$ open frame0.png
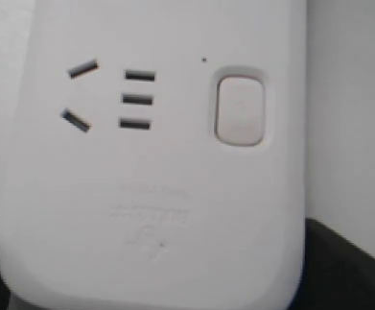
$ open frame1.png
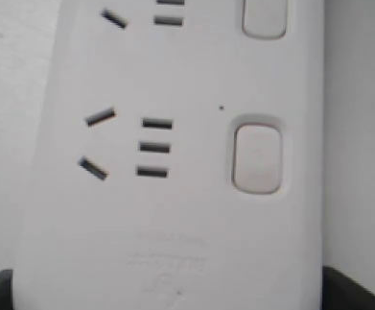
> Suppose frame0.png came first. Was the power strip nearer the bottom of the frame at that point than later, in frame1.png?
no
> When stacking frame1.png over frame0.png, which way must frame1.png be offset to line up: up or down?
up
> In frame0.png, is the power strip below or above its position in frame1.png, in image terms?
above
